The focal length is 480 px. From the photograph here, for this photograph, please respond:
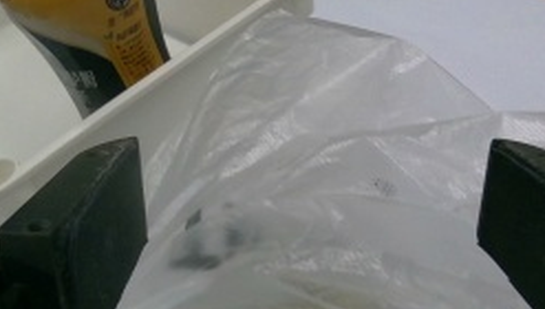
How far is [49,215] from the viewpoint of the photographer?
0.07 m

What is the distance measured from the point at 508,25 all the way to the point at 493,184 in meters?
0.28

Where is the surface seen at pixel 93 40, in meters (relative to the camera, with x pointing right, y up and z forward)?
(-0.072, 0.046, 0.195)

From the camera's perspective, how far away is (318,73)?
0.598 feet

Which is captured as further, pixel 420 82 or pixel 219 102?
pixel 420 82

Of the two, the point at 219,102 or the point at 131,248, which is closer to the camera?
the point at 131,248

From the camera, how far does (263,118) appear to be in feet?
0.56

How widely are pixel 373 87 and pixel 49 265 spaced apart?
148 mm

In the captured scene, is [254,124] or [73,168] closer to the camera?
[73,168]

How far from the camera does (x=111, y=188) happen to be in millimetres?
84

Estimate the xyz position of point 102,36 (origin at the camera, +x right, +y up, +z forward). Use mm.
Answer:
(-68, 48, 195)

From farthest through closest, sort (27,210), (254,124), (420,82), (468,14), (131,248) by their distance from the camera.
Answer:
1. (468,14)
2. (420,82)
3. (254,124)
4. (131,248)
5. (27,210)

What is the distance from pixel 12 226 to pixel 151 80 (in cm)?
14.4

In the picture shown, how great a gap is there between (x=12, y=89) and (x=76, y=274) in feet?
1.12

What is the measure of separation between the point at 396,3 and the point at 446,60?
80mm

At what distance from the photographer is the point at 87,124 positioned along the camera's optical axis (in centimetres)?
19.1

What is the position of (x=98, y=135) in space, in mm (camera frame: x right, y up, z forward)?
(-70, 8, 196)

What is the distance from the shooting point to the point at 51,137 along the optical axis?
0.32 metres

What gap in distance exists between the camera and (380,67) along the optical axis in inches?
7.57

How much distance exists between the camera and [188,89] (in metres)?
0.22

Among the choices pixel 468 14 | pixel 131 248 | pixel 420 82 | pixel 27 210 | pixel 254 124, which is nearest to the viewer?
pixel 27 210

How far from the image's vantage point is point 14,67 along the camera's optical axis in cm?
38.0

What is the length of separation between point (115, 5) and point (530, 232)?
0.549 feet
